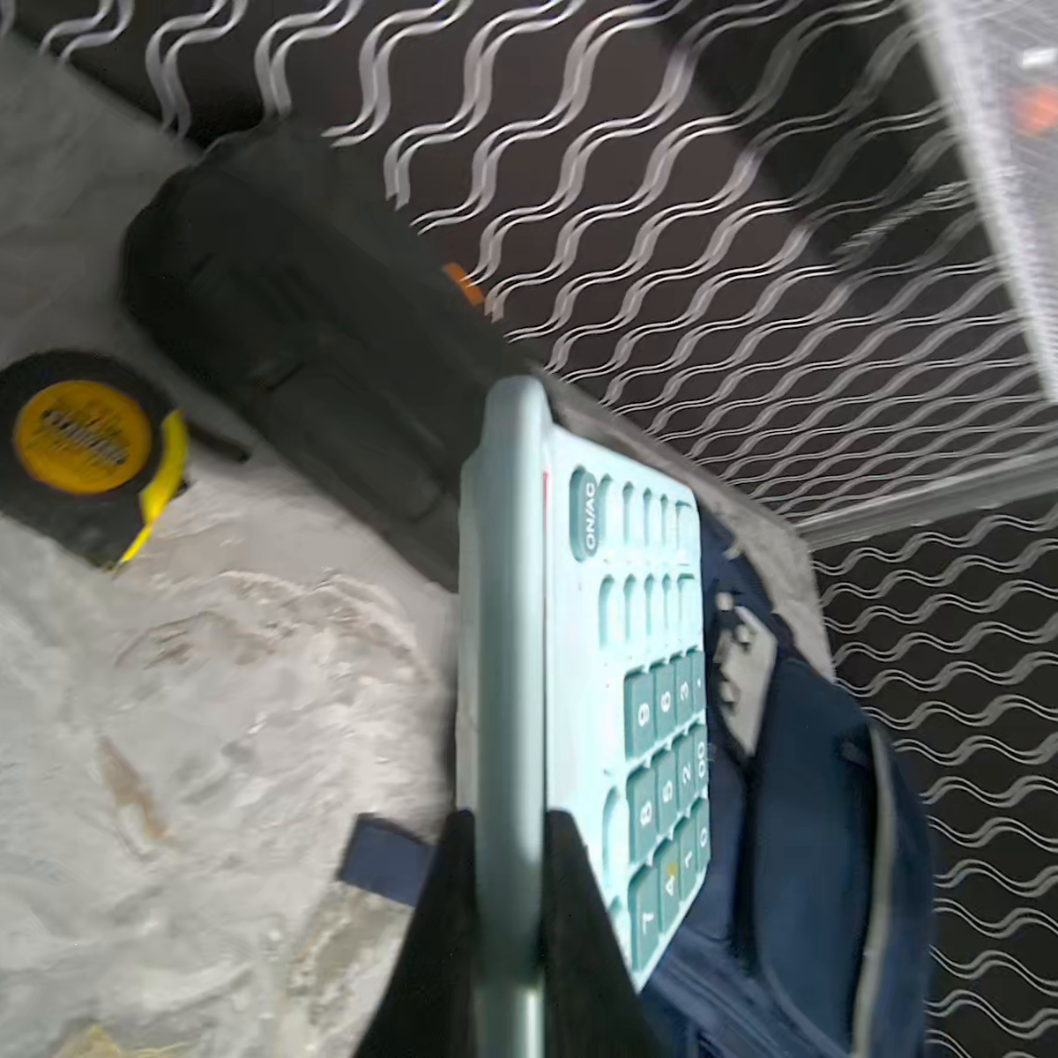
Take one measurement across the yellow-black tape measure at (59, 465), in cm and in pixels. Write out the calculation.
Physical size ≈ 7.3 cm
Opposite edges: (24, 524), (122, 360)
Size in the image = √((122 - 24)² + (524 - 360)²) = 191 px
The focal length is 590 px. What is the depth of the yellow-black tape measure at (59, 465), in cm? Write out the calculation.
Distance from the camera = focal length · physical size / size in the image = 590 · 7.3 / 191 = 22.5 cm
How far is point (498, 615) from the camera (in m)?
0.09
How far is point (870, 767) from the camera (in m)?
0.48
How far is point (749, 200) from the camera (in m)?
0.40
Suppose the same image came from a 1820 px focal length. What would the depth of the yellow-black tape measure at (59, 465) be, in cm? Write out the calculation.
Distance from the camera = focal length · physical size / size in the image = 1820 · 7.3 / 191 = 69.6 cm
